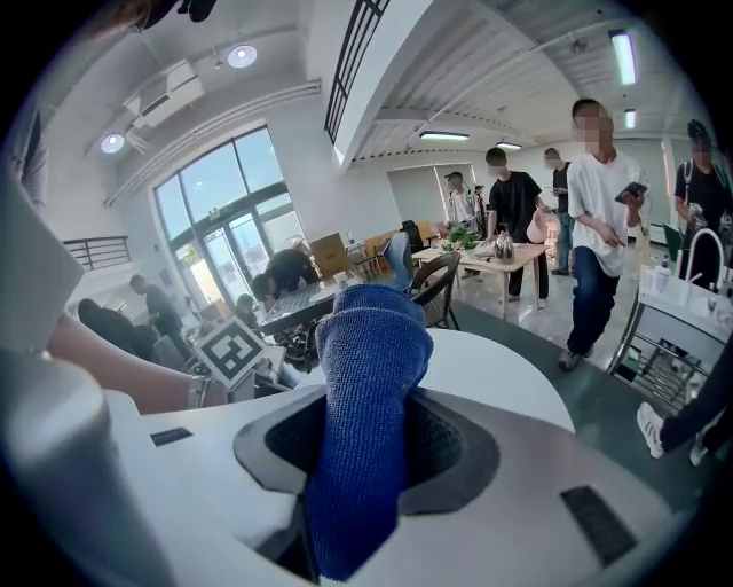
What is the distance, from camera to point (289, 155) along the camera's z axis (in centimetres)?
309.8

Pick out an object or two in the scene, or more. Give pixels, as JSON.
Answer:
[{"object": "blue cloth", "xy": [361, 391]}]

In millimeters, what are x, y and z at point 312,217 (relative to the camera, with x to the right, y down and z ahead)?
(-1245, -1865, 3674)

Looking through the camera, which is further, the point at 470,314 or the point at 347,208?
the point at 347,208

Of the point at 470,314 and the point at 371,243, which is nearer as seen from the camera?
the point at 470,314

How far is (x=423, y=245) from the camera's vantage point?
13.413 ft

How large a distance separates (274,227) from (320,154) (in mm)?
2052

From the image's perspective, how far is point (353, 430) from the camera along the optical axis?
6.9 cm

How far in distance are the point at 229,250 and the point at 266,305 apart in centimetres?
249.3

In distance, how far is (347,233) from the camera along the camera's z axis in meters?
3.935

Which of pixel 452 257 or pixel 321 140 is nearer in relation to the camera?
pixel 452 257

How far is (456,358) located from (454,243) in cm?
146.1

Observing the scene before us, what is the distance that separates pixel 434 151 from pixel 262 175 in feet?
15.781

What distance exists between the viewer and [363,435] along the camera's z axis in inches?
2.65

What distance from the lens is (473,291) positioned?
94.63 inches

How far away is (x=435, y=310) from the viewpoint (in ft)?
3.090

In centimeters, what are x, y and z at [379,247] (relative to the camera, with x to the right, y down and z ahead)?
(30.4, -117.0, 384.9)

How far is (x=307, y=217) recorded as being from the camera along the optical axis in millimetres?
3649
